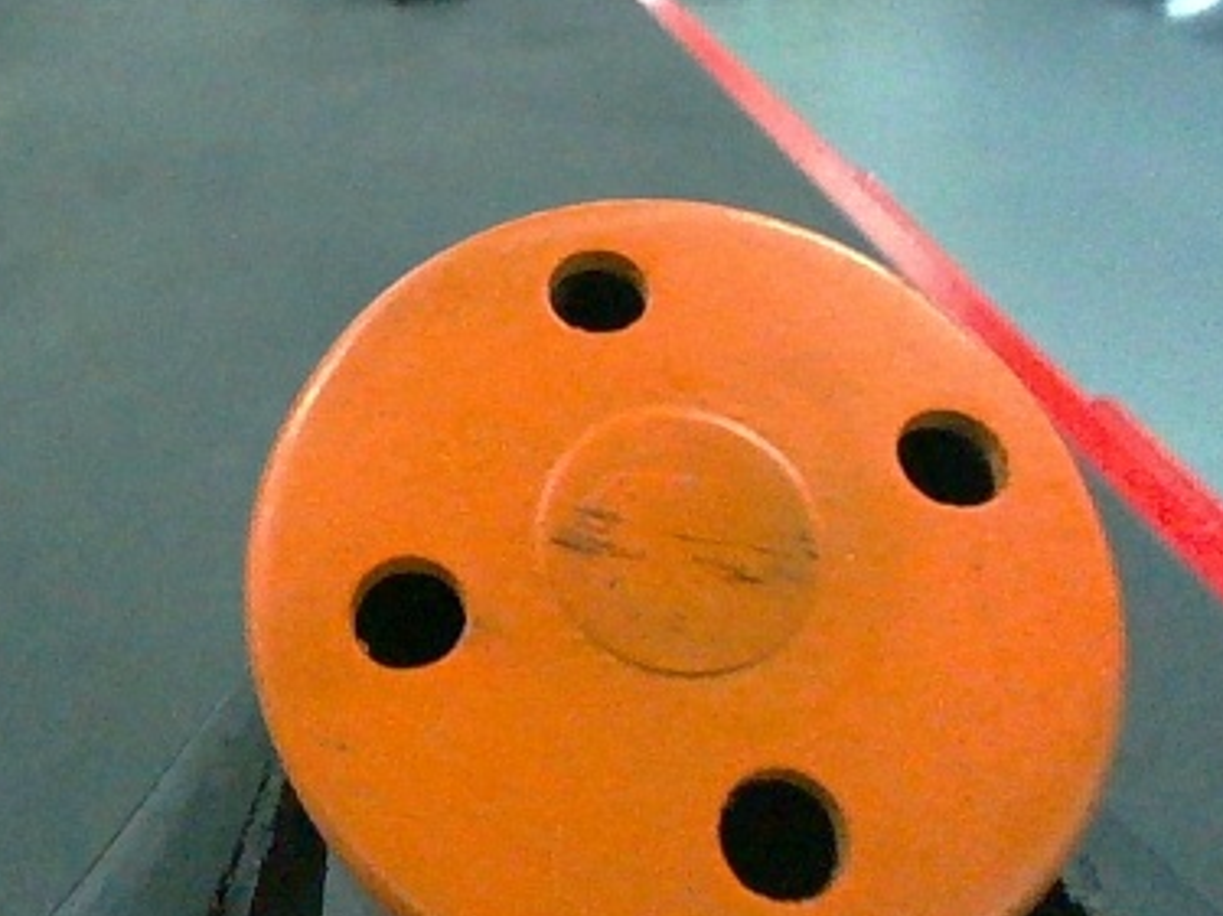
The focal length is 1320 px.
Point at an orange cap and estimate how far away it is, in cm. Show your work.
Pixel: (686, 611)
Opposite edges: (308, 810), (1054, 436)
Apparent span = √((1054 − 308)² + (810 − 436)²) = 835 px
Physical span ≈ 4.3 cm
Depth = focal length × physical span ÷ apparent span = 1320 × 4.3 ÷ 835 = 6.8 cm
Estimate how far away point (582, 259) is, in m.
0.071
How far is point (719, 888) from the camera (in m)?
0.063
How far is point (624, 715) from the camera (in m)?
0.065
